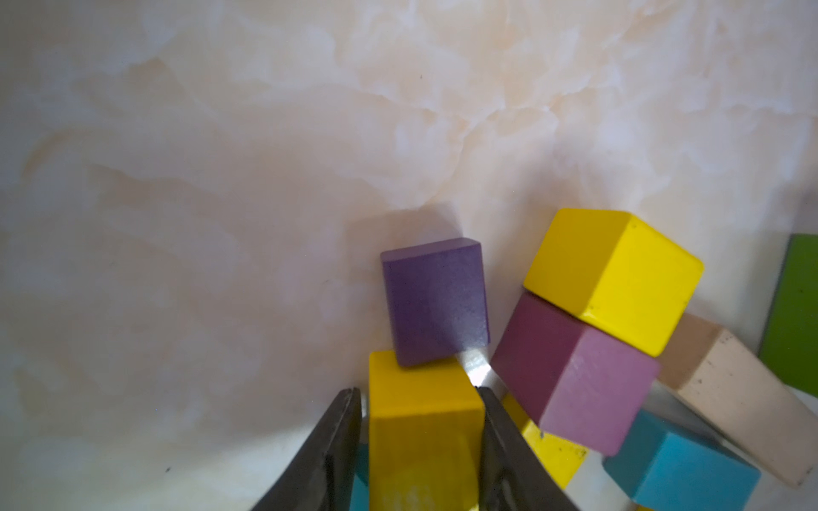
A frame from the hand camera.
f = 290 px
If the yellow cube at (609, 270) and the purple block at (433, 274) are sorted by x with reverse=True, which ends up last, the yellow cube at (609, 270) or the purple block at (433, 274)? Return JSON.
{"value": "the purple block"}

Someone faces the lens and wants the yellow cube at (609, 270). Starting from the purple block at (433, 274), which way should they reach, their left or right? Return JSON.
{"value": "left"}

